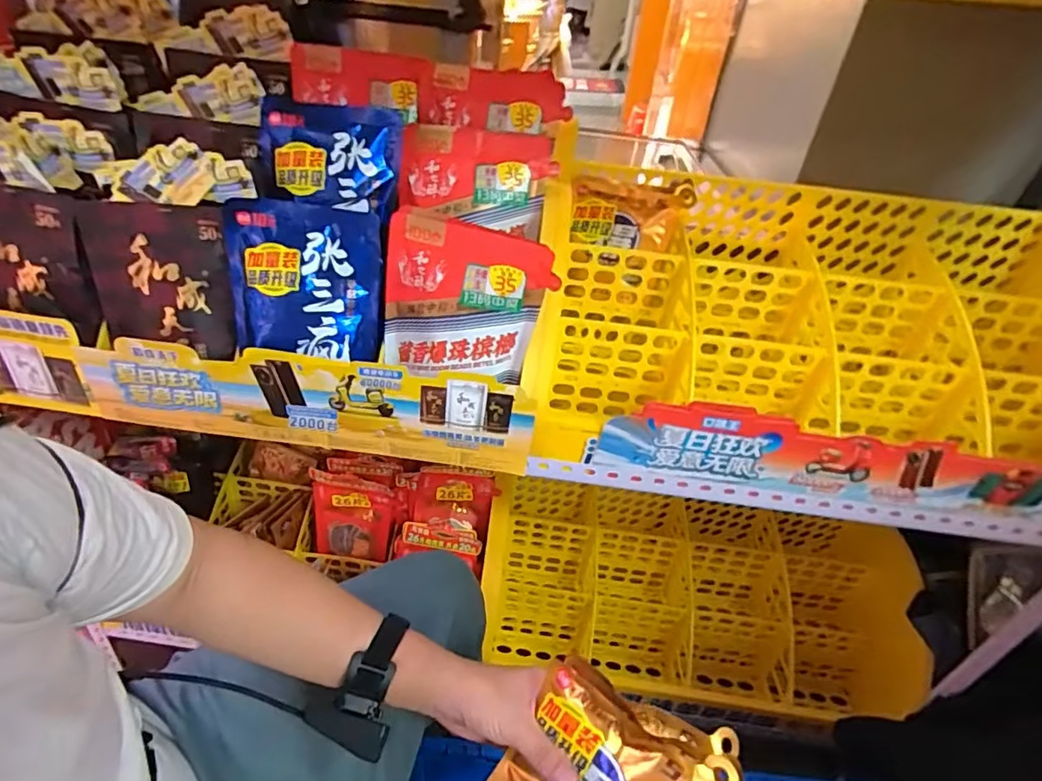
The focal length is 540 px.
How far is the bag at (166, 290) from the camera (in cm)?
56.2
